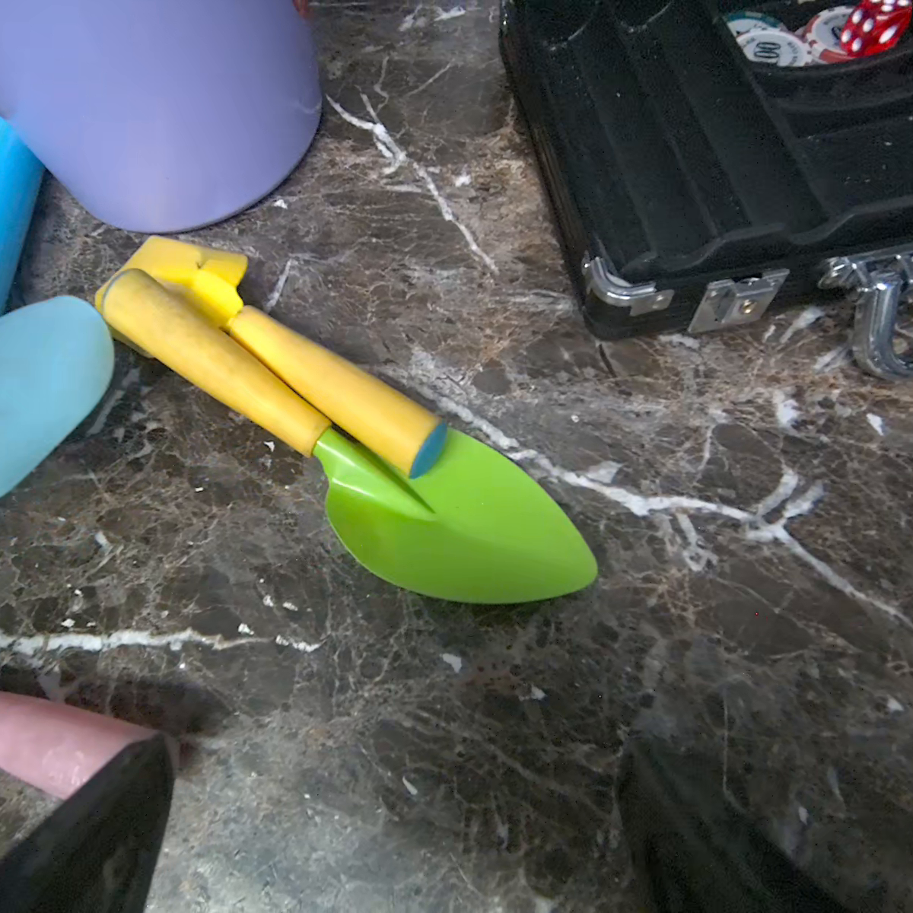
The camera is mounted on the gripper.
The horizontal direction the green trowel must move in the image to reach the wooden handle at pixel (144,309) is left.
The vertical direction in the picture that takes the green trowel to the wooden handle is up.
